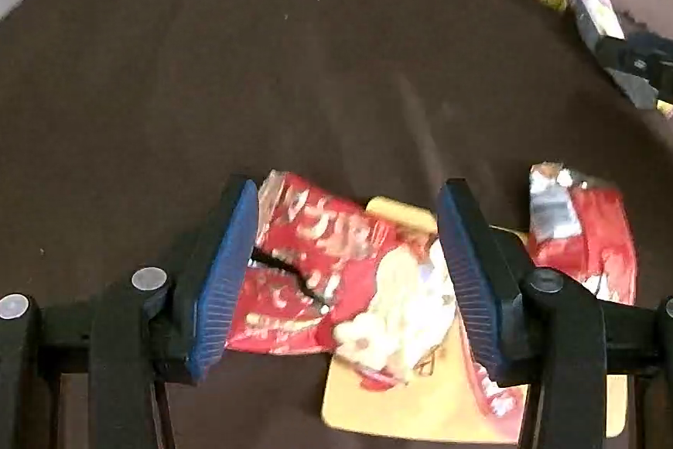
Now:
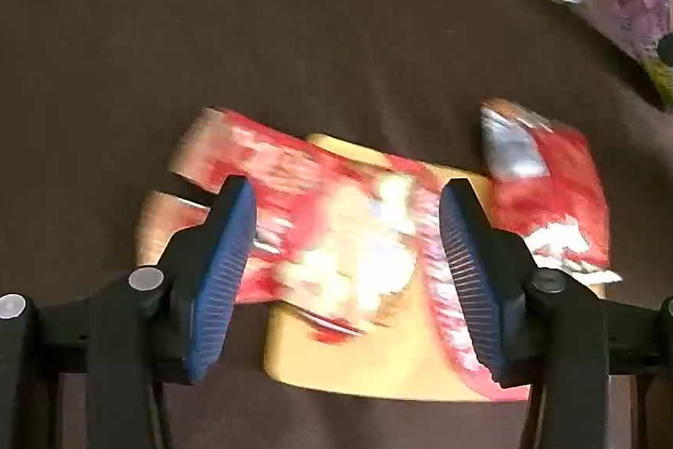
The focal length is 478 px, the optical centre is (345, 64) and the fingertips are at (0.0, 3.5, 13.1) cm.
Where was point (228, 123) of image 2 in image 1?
[283, 186]
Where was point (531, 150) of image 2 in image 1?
[568, 209]
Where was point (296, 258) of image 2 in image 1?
[348, 316]
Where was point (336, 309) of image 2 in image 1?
[382, 361]
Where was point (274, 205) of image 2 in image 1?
[328, 267]
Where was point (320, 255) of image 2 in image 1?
[369, 313]
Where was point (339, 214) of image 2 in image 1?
[388, 275]
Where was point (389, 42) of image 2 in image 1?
[438, 102]
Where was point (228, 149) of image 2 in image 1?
[284, 211]
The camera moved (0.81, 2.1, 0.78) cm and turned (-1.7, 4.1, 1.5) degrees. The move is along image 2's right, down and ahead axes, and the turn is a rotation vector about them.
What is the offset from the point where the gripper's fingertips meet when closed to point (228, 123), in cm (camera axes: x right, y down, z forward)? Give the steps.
In image 1: (283, 186)
Lens distortion: small
Without the rotation = (283, 186) rotated by (1.7, -4.1, -1.5) degrees = (251, 174)
Parallax in y = 174 - 123 = 51 px
Pixels from centre = 174 - 64 = 110 px
Depth = (focal length * move down - pixels from centre * move ahead) / parallax = (478 * 2.1 - 110 * 0.78) / 51 = (1003.8 - 85.8) / 51 = 918 / 51 = 18.0 cm
Right of the camera: about -4.5 cm
Down from the camera: about 2.3 cm
Offset = (right, down, depth) - fingertips = (-4.5, 2.3, 18.0) - (0.0, 3.5, 13.1) = (-4.5, -1.2, 4.9) cm
Between the fingers? no
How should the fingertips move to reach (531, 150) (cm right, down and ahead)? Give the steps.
In image 1: (568, 209)
Lens distortion: too large to triangulate
Estimated depth: about 20.0 cm
Right of the camera: about 8.3 cm
Down from the camera: about 3.8 cm
Offset = (right, down, depth) - fingertips = (8.3, 3.8, 20.0) - (0.0, 3.5, 13.1) = (8.3, 0.3, 6.9) cm
Between the fingers? no
